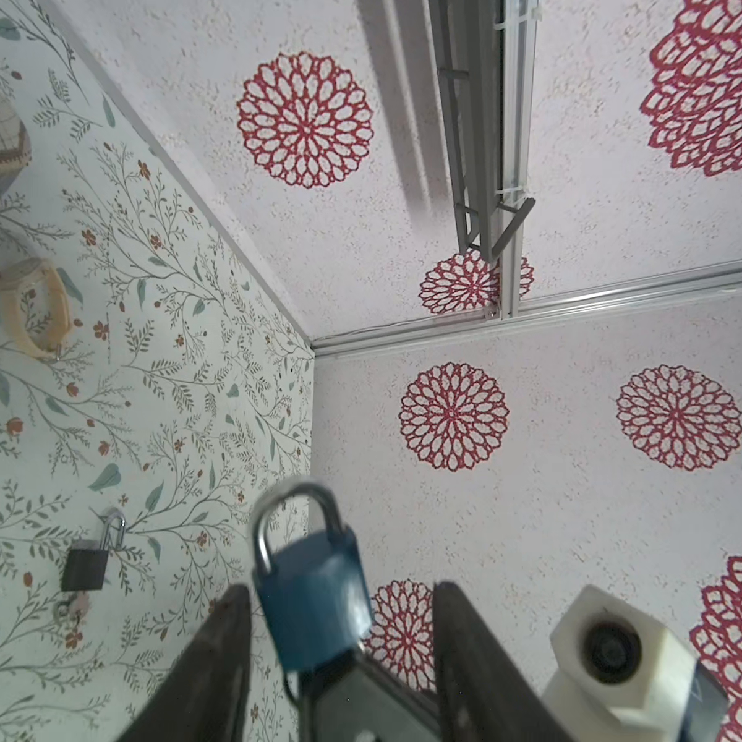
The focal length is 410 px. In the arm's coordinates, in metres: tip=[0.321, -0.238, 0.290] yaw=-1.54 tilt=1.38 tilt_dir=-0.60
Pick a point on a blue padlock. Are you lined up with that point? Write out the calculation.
Blue padlock: pixel (310, 580)
Going straight down, the gripper lands at: (334, 607)
Error right in the picture ~ -0.007 m
Error up in the picture ~ 0.005 m
Picture right, in the arm's axes = (cos(yaw), sin(yaw)) = (cos(-1.54), sin(-1.54)) = (0.031, -1.000)
Picture up, in the arm's axes = (-sin(yaw), cos(yaw)) = (1.000, 0.031)
Move = error right * picture right + error up * picture up = -0.007 * (0.031, -1.000) + 0.005 * (1.000, 0.031) = (0.005, 0.007) m
New position = tip + move = (0.321, -0.238) + (0.005, 0.007) = (0.326, -0.231) m
Distance to move = sqrt(0.005**2 + 0.007**2) = 0.009 m
Lined up (within 0.02 m)? 0.009 < 0.02, so yes
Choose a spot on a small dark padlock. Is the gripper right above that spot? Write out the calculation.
Small dark padlock: pixel (83, 575)
Going straight down, the gripper lands at: (334, 607)
Error right in the picture ~ 0.178 m (as if seen from straight overhead; perspective puts the point's pixel left of the landing spot)
Error up in the picture ~ 0.013 m
Picture right, in the arm's axes = (cos(yaw), sin(yaw)) = (cos(-1.54), sin(-1.54)) = (0.031, -1.000)
Picture up, in the arm's axes = (-sin(yaw), cos(yaw)) = (1.000, 0.031)
Move = error right * picture right + error up * picture up = 0.178 * (0.031, -1.000) + 0.013 * (1.000, 0.031) = (0.019, -0.178) m
New position = tip + move = (0.321, -0.238) + (0.019, -0.178) = (0.340, -0.416) m
Distance to move = sqrt(0.019**2 + (-0.178)**2) = 0.179 m
Lined up (within 0.02 m)? 0.179 >= 0.02, so no
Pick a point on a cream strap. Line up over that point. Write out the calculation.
Cream strap: pixel (33, 271)
Going straight down, the gripper lands at: (334, 607)
Error right in the picture ~ 0.071 m (as if seen from straight overhead; perspective puts the point's pixel left of the landing spot)
Error up in the picture ~ 0.211 m
Picture right, in the arm's axes = (cos(yaw), sin(yaw)) = (cos(-1.54), sin(-1.54)) = (0.031, -1.000)
Picture up, in the arm's axes = (-sin(yaw), cos(yaw)) = (1.000, 0.031)
Move = error right * picture right + error up * picture up = 0.071 * (0.031, -1.000) + 0.211 * (1.000, 0.031) = (0.213, -0.064) m
New position = tip + move = (0.321, -0.238) + (0.213, -0.064) = (0.534, -0.302) m
Distance to move = sqrt(0.213**2 + (-0.064)**2) = 0.222 m
Lined up before the move (within 0.02 m)? 0.222 >= 0.02, so no
